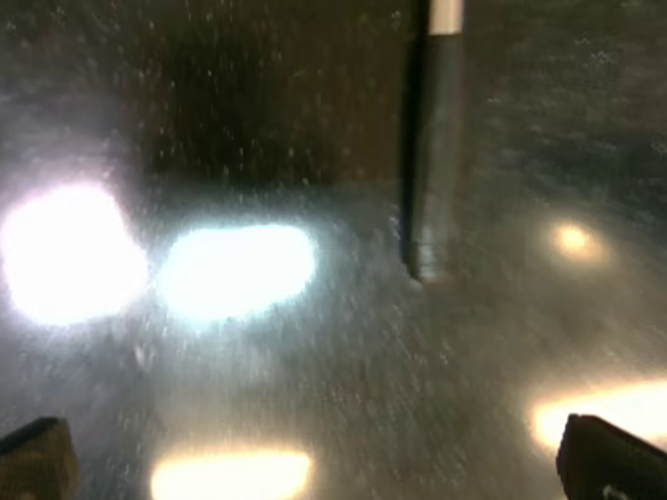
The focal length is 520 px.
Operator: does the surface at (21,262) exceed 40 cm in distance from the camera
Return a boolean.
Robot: False
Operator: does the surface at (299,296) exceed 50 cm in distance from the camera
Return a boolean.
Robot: False
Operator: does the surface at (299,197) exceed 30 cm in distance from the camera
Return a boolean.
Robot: False
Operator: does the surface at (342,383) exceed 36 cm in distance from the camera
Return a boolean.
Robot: False
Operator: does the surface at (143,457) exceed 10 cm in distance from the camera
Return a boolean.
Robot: True
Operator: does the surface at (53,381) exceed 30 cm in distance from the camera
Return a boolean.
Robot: False
